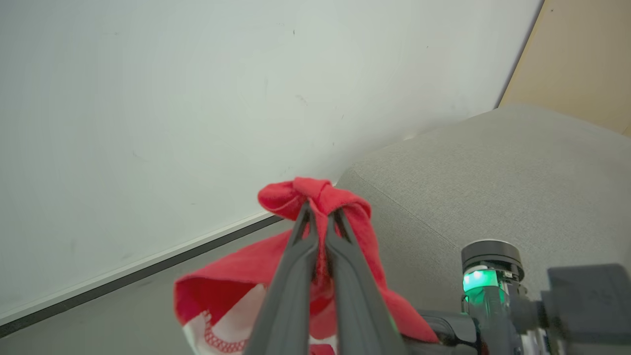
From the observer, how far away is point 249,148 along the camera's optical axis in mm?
692

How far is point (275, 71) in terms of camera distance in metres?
0.619

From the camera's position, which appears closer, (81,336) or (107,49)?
(107,49)

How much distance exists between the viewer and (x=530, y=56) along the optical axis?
3.719ft

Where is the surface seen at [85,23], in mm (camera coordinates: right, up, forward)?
(-396, 282, 386)

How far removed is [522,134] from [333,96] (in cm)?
56.7

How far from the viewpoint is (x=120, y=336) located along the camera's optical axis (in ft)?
1.885

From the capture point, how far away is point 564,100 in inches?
41.95

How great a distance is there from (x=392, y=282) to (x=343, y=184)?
0.262m

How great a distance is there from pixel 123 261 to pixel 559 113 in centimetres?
146.1

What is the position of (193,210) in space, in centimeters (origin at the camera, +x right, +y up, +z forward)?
(-35.4, -6.8, 69.1)

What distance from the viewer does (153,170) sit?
22.56 inches

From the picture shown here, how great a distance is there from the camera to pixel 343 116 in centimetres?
82.7

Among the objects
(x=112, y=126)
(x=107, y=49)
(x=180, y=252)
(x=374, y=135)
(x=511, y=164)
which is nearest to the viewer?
(x=107, y=49)

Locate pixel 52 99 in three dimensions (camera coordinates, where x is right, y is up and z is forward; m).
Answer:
(-0.479, 0.160, 0.409)

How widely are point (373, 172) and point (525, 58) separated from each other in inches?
48.36

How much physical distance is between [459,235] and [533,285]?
126 mm

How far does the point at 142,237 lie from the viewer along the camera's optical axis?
64.2 centimetres

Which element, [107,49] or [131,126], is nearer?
[107,49]

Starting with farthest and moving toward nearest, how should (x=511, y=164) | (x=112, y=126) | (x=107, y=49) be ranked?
(x=511, y=164), (x=112, y=126), (x=107, y=49)

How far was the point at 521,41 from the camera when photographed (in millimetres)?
1247

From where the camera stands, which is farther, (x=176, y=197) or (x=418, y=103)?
(x=418, y=103)

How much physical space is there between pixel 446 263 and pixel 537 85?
1.289m
